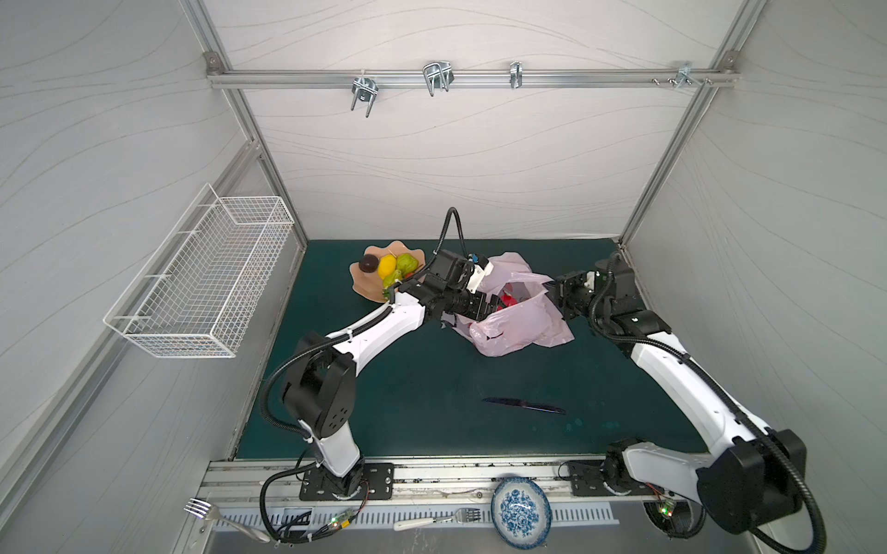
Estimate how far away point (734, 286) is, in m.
0.80
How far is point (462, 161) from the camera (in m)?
1.01
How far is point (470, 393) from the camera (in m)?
0.89
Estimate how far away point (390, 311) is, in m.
0.56
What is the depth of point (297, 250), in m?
1.25
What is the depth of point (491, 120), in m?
0.92
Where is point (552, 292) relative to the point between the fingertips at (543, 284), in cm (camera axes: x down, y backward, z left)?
1.6, 7.4, 0.1
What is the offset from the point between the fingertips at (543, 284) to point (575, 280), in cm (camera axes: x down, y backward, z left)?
-1.2, 9.6, -4.1
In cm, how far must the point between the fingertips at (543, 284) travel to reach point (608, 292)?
21.4
